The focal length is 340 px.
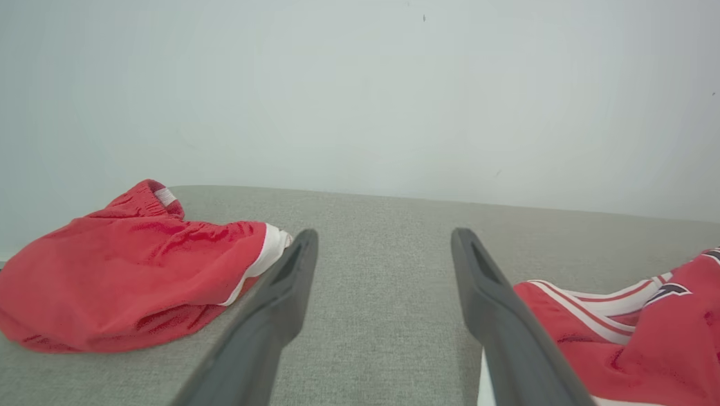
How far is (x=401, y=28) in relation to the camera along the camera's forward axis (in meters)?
0.562

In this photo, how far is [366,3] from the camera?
1.807 feet

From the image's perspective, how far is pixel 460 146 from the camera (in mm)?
632

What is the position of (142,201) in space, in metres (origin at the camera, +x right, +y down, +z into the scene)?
(-0.212, -0.001, 0.336)

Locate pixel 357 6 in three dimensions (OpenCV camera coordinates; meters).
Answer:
(-0.002, -0.311, 0.553)

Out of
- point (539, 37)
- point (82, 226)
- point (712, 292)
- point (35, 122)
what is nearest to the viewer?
point (712, 292)

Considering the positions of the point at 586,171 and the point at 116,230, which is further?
the point at 586,171

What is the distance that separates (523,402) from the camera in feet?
0.189

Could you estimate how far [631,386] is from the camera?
189 mm

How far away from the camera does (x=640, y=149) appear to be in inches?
24.45

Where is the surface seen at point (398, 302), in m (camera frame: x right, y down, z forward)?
(0.033, 0.085, 0.279)

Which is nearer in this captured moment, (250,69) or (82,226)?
(82,226)

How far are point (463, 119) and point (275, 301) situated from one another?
1.965ft

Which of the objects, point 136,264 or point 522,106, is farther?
point 522,106

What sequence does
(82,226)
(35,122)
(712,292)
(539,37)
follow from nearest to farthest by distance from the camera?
(712,292) → (82,226) → (539,37) → (35,122)

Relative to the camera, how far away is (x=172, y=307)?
23.1cm

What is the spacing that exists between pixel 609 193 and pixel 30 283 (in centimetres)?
86.7

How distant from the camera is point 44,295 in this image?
0.227 metres

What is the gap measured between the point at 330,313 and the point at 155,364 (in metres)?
0.126

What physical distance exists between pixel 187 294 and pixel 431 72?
51.7cm

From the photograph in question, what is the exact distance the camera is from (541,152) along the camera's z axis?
0.630 m

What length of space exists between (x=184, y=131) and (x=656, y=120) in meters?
0.887

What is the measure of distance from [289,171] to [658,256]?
589mm
